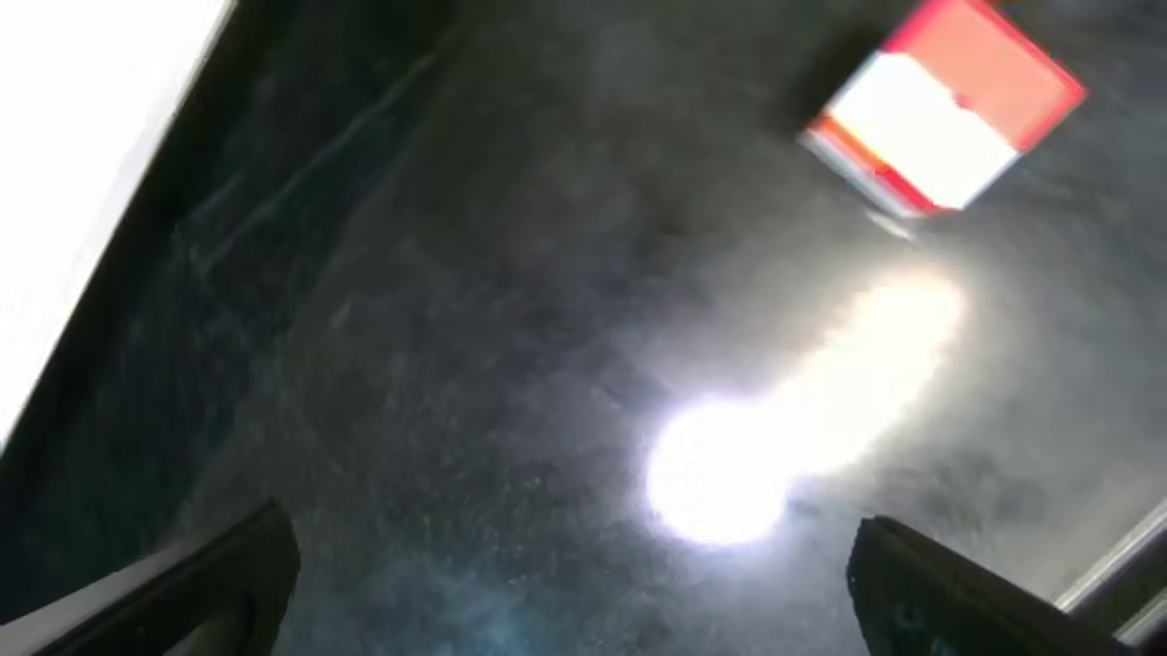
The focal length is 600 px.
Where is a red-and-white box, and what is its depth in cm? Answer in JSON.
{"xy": [939, 110], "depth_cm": 19.3}
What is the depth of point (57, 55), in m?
0.188
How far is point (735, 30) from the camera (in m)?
0.241
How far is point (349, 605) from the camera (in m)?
0.303
